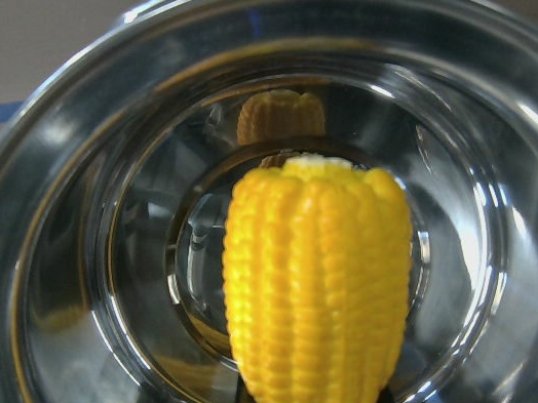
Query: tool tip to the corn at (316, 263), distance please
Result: 6.7 centimetres
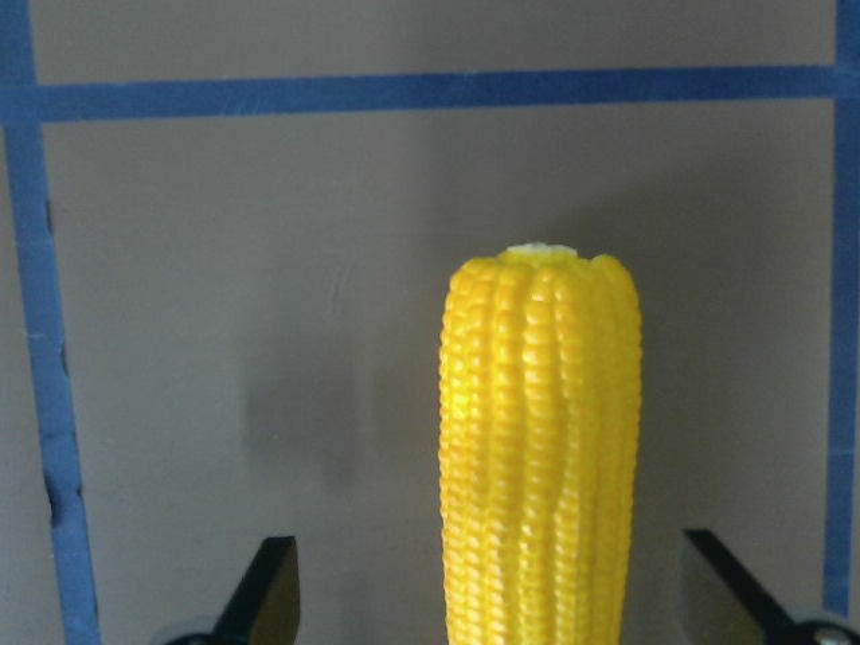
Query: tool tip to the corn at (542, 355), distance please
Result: 5.5 centimetres
